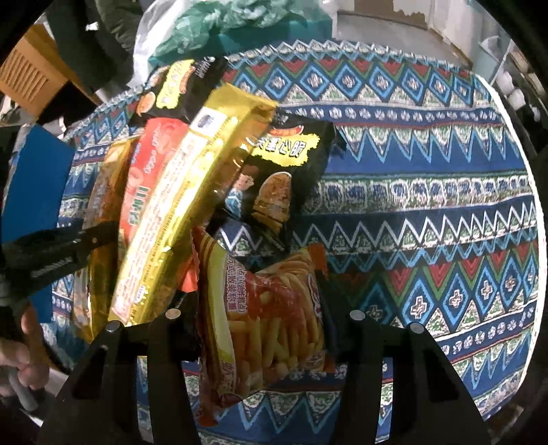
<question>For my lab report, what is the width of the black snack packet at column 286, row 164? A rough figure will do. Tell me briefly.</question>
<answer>5 cm, roughly.</answer>
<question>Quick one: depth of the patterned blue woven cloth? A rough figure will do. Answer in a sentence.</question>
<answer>It's roughly 13 cm from the lens.</answer>
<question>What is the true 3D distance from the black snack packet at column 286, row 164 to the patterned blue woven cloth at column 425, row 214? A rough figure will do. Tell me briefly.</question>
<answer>11 cm</answer>
